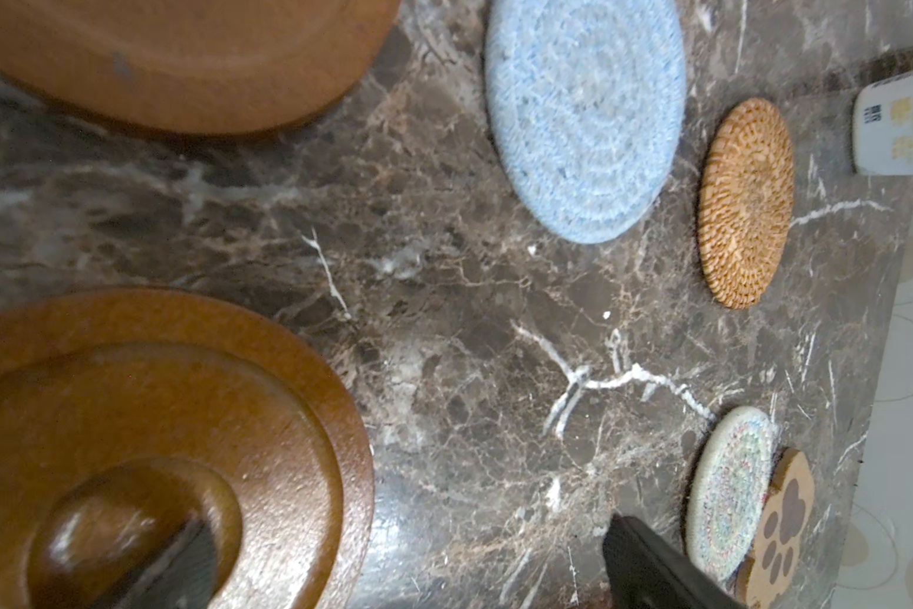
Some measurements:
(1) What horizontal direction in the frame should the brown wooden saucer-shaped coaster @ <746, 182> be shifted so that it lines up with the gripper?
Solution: left
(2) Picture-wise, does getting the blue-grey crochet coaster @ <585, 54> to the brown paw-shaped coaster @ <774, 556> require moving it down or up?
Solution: down
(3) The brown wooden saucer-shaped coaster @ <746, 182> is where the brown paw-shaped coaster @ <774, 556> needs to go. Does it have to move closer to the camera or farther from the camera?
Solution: closer
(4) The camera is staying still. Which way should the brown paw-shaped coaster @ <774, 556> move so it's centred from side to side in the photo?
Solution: left
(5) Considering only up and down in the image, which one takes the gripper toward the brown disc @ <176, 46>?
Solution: up
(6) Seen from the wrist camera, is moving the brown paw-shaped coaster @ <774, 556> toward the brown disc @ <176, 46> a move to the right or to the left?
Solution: left
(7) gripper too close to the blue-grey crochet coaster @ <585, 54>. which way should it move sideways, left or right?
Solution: left
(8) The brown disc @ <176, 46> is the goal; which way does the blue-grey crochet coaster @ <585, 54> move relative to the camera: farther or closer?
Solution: closer
